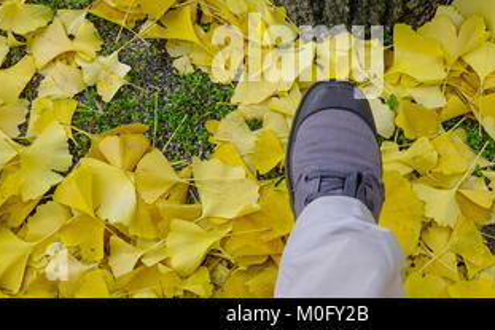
Teleop here, how wide is the shoe so I can set the jaws?
(A) 222 mm (B) 477 mm (C) 104 mm
(C) 104 mm

So how far away from us is the shoe in this picture?
(A) 1122 mm (B) 542 mm (C) 2321 mm
(A) 1122 mm

